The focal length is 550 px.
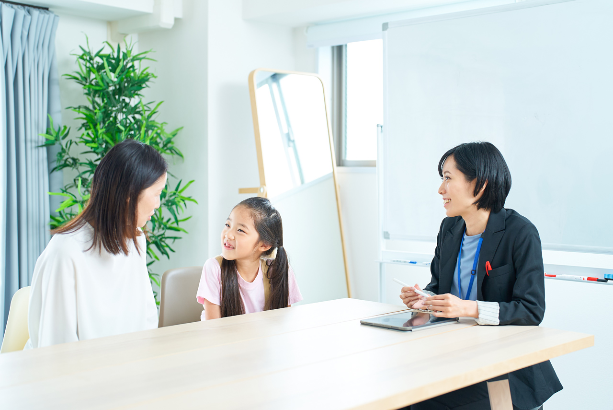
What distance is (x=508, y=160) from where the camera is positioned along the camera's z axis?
8.10 ft

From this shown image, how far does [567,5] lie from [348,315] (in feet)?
5.37

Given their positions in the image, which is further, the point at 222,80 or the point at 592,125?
the point at 222,80

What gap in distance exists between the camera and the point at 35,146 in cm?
313

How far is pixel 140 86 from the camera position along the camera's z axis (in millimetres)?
3262

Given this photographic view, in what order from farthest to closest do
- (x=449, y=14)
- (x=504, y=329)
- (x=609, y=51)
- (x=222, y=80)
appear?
(x=222, y=80) > (x=449, y=14) > (x=609, y=51) > (x=504, y=329)

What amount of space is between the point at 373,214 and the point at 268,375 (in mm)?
2482

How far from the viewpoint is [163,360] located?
1.20 metres

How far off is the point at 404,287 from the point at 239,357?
0.71 meters

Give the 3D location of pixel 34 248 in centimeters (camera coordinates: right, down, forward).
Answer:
(-155, 25, 313)

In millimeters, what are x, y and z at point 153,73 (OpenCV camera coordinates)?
(-1025, -881, 3689)

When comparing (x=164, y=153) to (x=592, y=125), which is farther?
(x=164, y=153)

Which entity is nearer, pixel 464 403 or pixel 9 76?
pixel 464 403

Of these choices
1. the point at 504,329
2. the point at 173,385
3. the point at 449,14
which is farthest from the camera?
the point at 449,14

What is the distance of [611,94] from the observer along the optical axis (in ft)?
7.18

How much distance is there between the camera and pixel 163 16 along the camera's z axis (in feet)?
11.0

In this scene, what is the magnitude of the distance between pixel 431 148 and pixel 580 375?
4.16ft

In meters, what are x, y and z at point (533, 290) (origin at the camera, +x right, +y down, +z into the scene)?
(0.64, 0.24, 1.56)

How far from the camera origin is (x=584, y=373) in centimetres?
255

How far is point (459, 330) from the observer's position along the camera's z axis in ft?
4.85

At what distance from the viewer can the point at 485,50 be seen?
254 cm

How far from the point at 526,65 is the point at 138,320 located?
6.31 feet

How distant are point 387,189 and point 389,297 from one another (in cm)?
82
